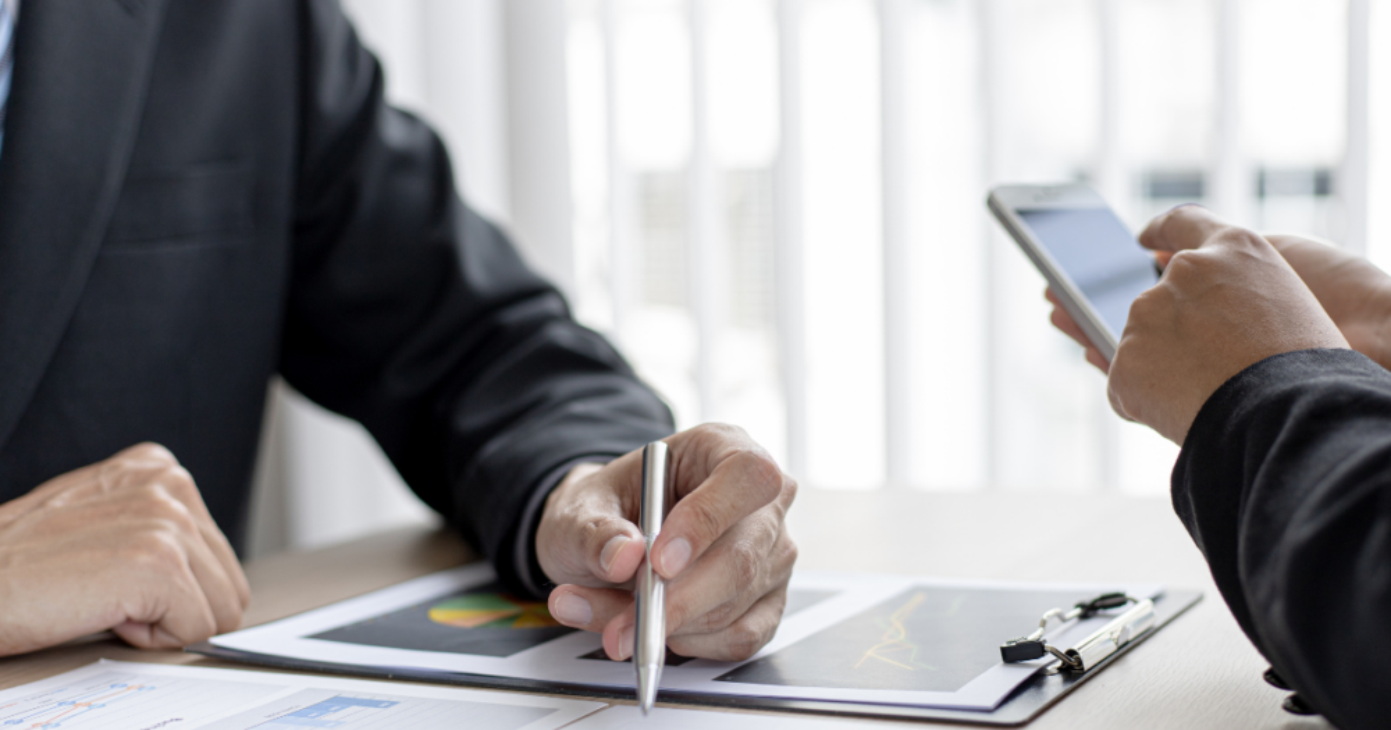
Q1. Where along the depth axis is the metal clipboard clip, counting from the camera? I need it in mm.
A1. Roughly 626mm from the viewpoint.

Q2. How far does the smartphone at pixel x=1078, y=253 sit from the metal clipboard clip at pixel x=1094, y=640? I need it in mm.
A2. Somewhere around 194mm.

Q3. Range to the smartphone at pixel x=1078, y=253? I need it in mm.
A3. Estimated at 751mm.

